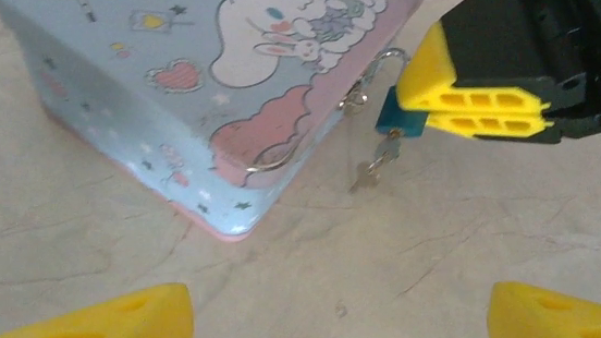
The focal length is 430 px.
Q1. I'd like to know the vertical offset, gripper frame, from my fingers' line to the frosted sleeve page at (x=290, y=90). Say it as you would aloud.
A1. No frosted sleeve page in view

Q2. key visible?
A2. Yep

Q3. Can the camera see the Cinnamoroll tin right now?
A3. Yep

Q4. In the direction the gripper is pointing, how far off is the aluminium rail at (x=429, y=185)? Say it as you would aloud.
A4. Not found

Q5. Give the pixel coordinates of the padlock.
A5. (x=389, y=115)

